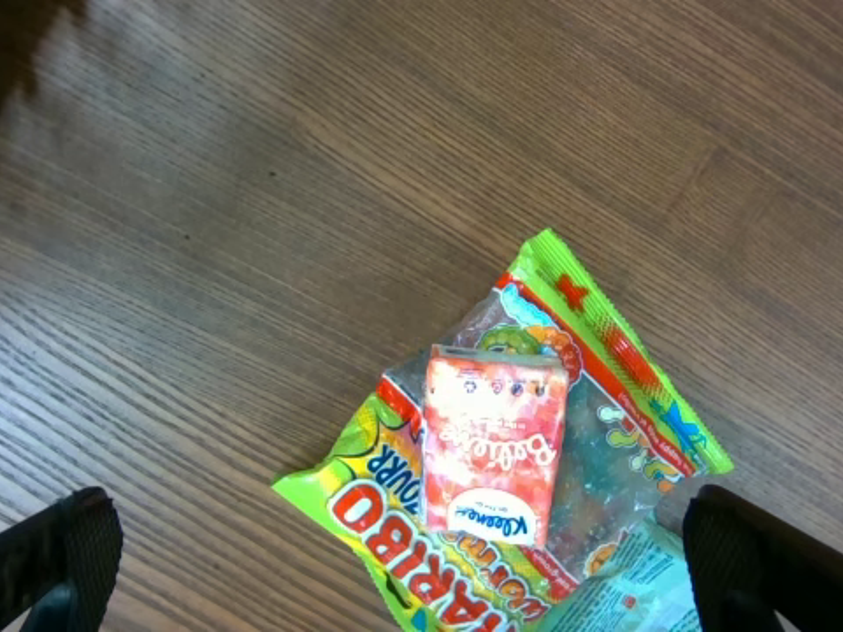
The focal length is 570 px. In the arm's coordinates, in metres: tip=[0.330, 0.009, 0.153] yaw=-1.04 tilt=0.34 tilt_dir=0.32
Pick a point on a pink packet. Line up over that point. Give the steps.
Pink packet: pixel (496, 395)
Going straight down, the gripper lands at: (378, 345)
Error right in the picture ≈ 0.042 m
Error up in the picture ≈ -0.009 m
Picture right, in the arm's axes = (cos(yaw), sin(yaw)) = (cos(-1.04), sin(-1.04)) = (0.506, -0.862)
Picture up, in the arm's axes = (-sin(yaw), cos(yaw)) = (0.862, 0.506)
Move = error right × picture right + error up × picture up = 0.042 × (0.506, -0.862) + (-0.009) × (0.862, 0.506) = (0.013, -0.041) m
Goal = tip + move = (0.330, 0.009) + (0.013, -0.041) = (0.343, -0.032) m
Length of the move = √(0.013² + (-0.041)²) = 0.043 m
Lined up before moving (within 0.02 m)? 0.043 ≥ 0.02, so no
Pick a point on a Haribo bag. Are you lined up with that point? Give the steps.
Haribo bag: pixel (461, 581)
Going straight down, the gripper lands at: (378, 345)
Error right in the picture ≈ 0.037 m
Error up in the picture ≈ -0.101 m
Picture right, in the arm's axes = (cos(yaw), sin(yaw)) = (cos(-1.04), sin(-1.04)) = (0.506, -0.862)
Picture up, in the arm's axes = (-sin(yaw), cos(yaw)) = (0.862, 0.506)
Move = error right × picture right + error up × picture up = 0.037 × (0.506, -0.862) + (-0.101) × (0.862, 0.506) = (-0.068, -0.083) m
Goal = tip + move = (0.330, 0.009) + (-0.068, -0.083) = (0.262, -0.074) m
Length of the move = √((-0.068)² + (-0.083)²) = 0.107 m
Lined up (within 0.02 m)? 0.107 ≥ 0.02, so no
